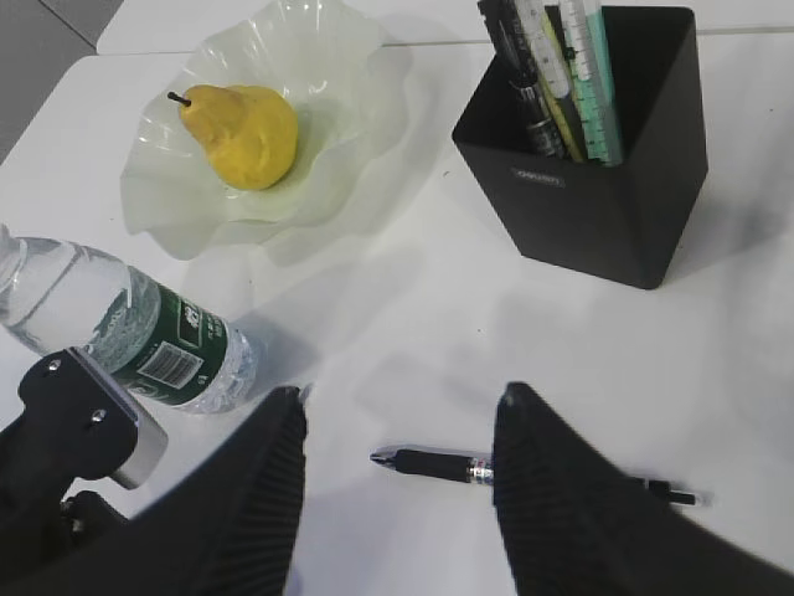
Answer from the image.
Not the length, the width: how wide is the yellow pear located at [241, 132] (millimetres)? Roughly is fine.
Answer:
71 mm
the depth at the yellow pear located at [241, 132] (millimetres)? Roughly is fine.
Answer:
410 mm
